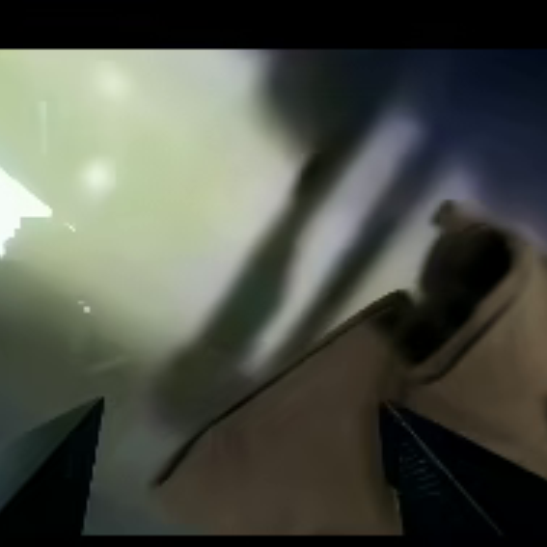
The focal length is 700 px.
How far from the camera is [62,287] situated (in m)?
0.281

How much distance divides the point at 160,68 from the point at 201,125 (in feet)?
0.089

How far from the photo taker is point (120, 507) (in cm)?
31.0

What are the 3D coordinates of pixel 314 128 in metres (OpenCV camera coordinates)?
(0.017, -0.061, 0.295)

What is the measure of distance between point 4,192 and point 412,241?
0.176 m

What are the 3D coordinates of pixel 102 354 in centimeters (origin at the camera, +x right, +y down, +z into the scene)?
(-7.3, 3.5, 29.2)

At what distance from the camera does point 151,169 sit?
0.280 m

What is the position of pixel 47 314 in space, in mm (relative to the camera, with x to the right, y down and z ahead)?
(-93, 17, 282)

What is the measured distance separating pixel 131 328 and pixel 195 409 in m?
0.048

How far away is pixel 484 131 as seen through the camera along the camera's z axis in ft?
1.041

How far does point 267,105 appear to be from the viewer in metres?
0.288

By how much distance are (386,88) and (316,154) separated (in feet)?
0.133

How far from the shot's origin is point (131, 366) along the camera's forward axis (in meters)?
0.297

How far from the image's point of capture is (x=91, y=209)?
0.277m

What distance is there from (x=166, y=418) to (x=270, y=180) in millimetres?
114

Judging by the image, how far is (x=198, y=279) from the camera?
0.972 ft

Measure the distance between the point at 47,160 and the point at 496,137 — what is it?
194 millimetres

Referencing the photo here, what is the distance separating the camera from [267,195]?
0.296 m
